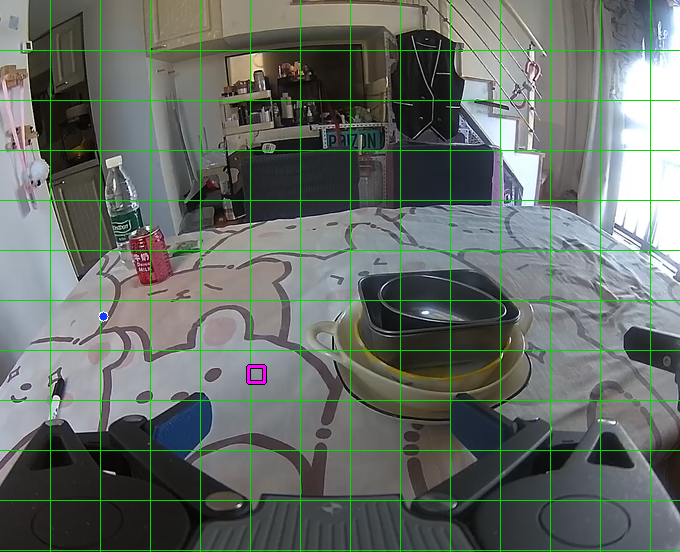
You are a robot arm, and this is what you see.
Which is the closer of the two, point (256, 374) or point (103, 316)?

point (256, 374)

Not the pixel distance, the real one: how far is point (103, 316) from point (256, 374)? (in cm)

32.2

